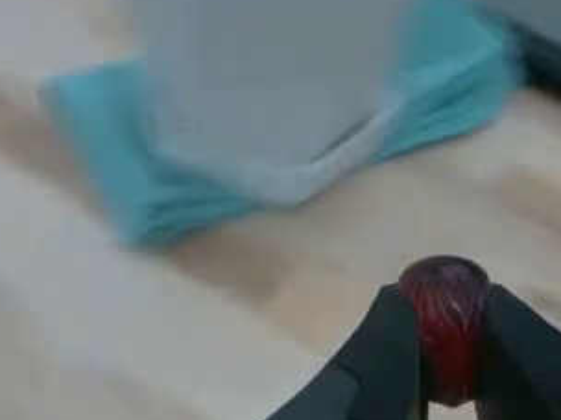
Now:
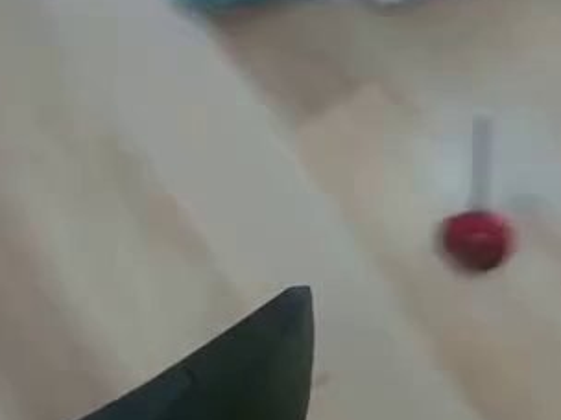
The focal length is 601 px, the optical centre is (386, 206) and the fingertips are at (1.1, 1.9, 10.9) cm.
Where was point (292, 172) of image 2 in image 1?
[271, 342]
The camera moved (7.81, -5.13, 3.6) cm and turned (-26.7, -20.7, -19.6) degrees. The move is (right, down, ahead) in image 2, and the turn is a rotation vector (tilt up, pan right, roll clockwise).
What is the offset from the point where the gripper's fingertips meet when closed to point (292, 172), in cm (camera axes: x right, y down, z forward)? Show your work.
In image 1: (271, 342)
Lens distortion: small
Without the rotation = (271, 342) rotated by (26.7, 20.7, 19.6) degrees = (500, 50)
Shift in x = 500 - 292 = 208 px
Pixels from centre = 500 - 386 = 114 px
Depth = (focal length * move right - pixels from centre * move ahead) / shift = (601 * 7.81 - 114 * 3.6) / 208 = (4693.81 - 410.4) / 208 = 4283.41 / 208 = 20.6 cm
Right of the camera = (x - centre x) * depth / focal length = (292 - 386) * 20.6 / 601 = -3.2 cm
Down from the camera = (y - centre y) * depth / focal length = (172 - 206) * 20.6 / 601 = -1.2 cm
Offset = (right, down, depth) - fingertips = (-3.2, -1.2, 20.6) - (1.1, 1.9, 10.9) = (-4.3, -3.1, 9.7) cm
Between the fingers? no
